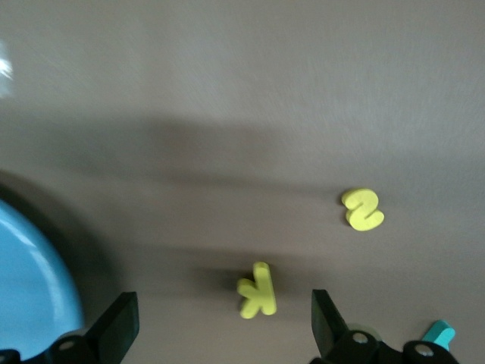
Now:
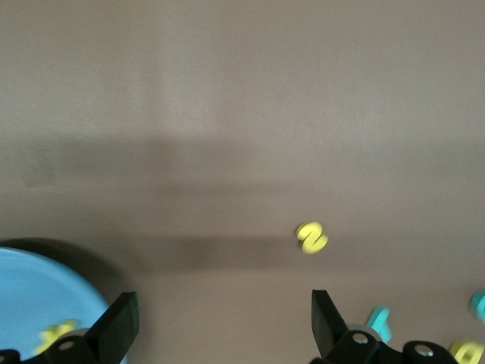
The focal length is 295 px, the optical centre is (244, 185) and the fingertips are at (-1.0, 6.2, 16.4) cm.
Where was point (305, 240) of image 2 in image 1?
[355, 211]
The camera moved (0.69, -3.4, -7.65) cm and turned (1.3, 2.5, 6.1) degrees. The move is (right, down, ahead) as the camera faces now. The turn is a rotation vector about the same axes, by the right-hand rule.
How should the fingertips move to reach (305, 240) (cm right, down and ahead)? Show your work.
In image 1: (355, 211)
Lens distortion: small
With the camera's turn undone = (355, 211) rotated by (-1.3, -2.5, -6.1) degrees = (343, 206)
Parallax in x = 343 - 305 = 38 px
Pixels from centre = 343 - 244 = 99 px
Depth = (focal length · move right - pixels from centre · move ahead) / parallax = (295 · 0.69 - 99 · (-7.65)) / 38 = (203.55 - (-757.35)) / 38 = 960.9 / 38 = 25.3 cm
Right of the camera = (x - centre x) · depth / focal length = (305 - 244) · 25.3 / 295 = 5.2 cm
Down from the camera = (y - centre y) · depth / focal length = (240 - 185) · 25.3 / 295 = 4.7 cm
From the fingertips = (right, down, depth) - fingertips = (5.2, 4.7, 25.3) - (-1.0, 6.2, 16.4) = (6.2, -1.5, 8.9) cm
If I closed now, would that point be between the fingertips? no
